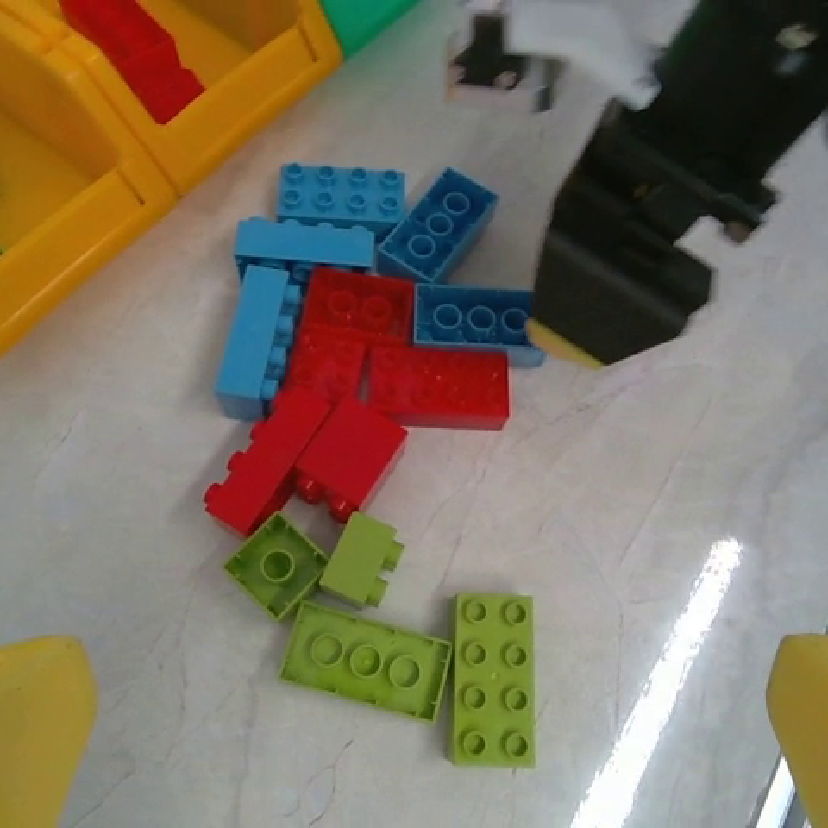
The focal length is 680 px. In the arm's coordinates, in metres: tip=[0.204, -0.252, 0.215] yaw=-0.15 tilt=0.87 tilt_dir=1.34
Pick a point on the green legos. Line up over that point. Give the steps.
Green legos: at (490, 677)
Where the gripper would land: (380, 698)
Offset right in the image ≈ 0.042 m
Offset up in the image ≈ 0.007 m
Image right, in the arm's axes = (cos(yaw), sin(yaw)) = (cos(-0.15), sin(-0.15)) = (0.989, -0.149)
Image up, in the arm's axes = (-sin(yaw), cos(yaw)) = (0.149, 0.989)
Move = offset right * image right + offset up * image up = 0.042 * (0.989, -0.149) + 0.007 * (0.149, 0.989) = (0.043, 0.001) m
New position = tip + move = (0.204, -0.252) + (0.043, 0.001) = (0.247, -0.251) m
Distance to move = sqrt(0.043^2 + 0.001^2) = 0.043 m
Lined up before the move (within 0.02 m)? 0.043 >= 0.02, so no
